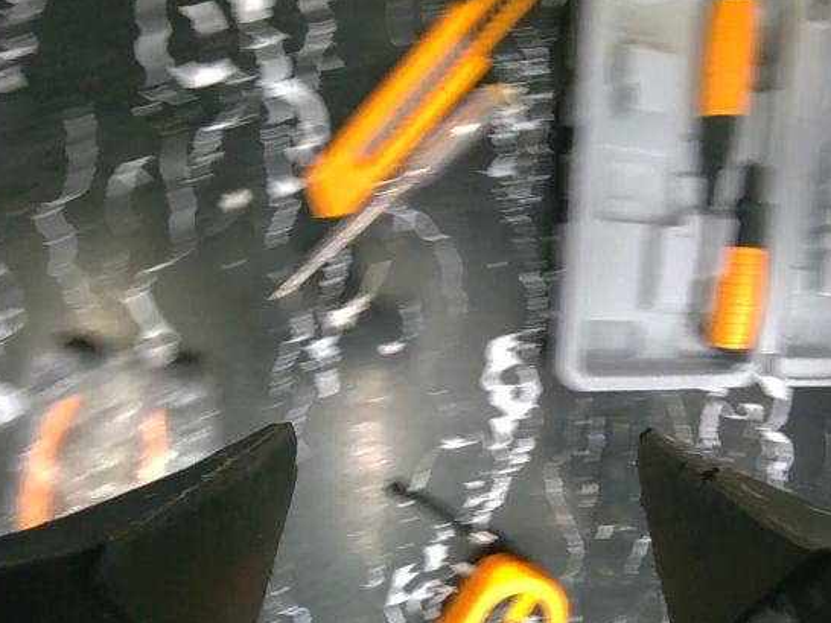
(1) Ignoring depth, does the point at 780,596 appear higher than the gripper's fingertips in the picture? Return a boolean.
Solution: False.
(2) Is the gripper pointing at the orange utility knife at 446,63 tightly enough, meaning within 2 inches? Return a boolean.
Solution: true
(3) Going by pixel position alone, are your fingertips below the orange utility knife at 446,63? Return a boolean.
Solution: True.
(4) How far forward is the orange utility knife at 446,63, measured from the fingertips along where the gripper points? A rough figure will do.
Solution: The orange utility knife at 446,63 is 17 centimeters ahead.
